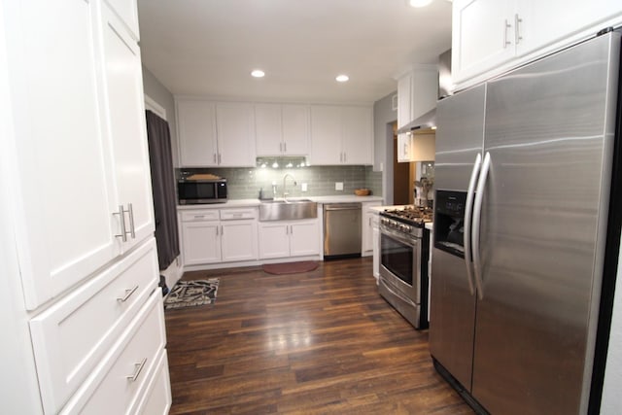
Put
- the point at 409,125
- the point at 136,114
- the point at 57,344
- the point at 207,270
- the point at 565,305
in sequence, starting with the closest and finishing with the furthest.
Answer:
the point at 57,344 → the point at 565,305 → the point at 136,114 → the point at 409,125 → the point at 207,270

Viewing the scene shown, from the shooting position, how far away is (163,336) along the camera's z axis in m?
1.55

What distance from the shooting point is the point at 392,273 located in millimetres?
2729

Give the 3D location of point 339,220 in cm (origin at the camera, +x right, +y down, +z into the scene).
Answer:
(43, 19, 426)

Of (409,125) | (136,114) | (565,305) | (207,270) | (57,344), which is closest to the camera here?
(57,344)

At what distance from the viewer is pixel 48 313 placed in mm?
679

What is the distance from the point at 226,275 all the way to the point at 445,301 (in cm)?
285

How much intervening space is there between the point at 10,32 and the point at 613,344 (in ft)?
6.30

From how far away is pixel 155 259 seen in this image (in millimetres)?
1466

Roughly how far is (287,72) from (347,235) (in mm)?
2408

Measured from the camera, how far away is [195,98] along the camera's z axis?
13.0 feet

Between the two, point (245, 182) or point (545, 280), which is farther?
point (245, 182)

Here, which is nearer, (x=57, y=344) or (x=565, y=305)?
(x=57, y=344)

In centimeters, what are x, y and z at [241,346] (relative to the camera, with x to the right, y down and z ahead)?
(-54, 109, 221)

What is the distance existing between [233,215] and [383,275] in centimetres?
219

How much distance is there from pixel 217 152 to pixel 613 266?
4.09 metres

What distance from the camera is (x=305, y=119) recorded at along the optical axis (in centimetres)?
438

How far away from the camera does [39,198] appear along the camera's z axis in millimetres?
660

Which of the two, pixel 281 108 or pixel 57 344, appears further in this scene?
pixel 281 108

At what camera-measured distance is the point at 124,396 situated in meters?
1.05

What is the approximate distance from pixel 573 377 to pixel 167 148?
365cm

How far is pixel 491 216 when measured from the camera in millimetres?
1321

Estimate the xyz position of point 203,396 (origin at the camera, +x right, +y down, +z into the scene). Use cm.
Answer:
(-65, 115, 172)
